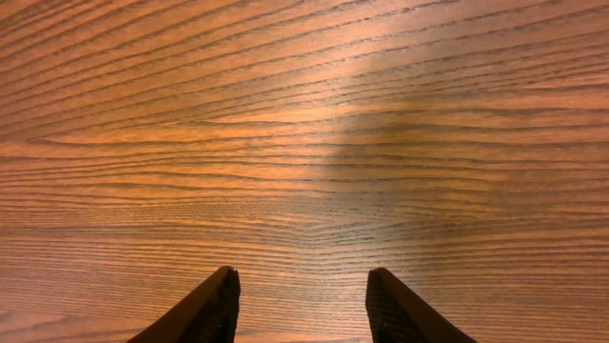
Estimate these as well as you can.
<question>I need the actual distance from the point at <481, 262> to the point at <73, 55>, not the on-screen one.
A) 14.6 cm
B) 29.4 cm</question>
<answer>B)</answer>
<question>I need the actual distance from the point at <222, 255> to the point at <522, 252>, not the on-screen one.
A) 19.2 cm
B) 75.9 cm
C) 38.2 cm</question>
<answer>A)</answer>
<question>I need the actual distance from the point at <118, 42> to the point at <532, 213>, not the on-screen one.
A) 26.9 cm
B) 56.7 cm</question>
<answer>A)</answer>
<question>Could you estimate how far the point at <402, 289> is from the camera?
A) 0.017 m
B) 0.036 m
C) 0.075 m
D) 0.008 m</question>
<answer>C)</answer>
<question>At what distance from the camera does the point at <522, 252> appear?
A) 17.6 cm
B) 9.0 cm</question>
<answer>A)</answer>
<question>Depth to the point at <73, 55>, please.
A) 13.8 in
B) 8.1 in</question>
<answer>B)</answer>
